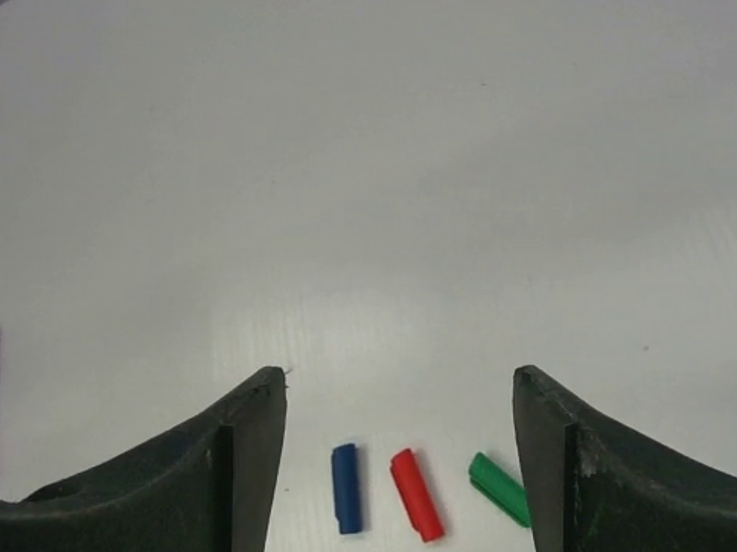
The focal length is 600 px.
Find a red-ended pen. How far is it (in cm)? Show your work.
Position in the image: (404, 469)
Edge pixels: (398, 453), (433, 541)
Span in the image = sqrt((433 - 398)^2 + (541 - 453)^2) = 95 px
Actual span: about 4.2 cm
Distance from the camera = focal length * actual span / span in the image = 600 * 4.2 / 95 = 26.5 cm
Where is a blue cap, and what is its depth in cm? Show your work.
Position in the image: (343, 456)
Edge pixels: (343, 446), (349, 533)
Span in the image = sqrt((349 - 343)^2 + (533 - 446)^2) = 87 px
Actual span: about 4.0 cm
Distance from the camera = focal length * actual span / span in the image = 600 * 4.0 / 87 = 27.6 cm
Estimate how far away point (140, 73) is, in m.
0.424
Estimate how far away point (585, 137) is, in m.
0.294
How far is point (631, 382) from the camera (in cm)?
25.9
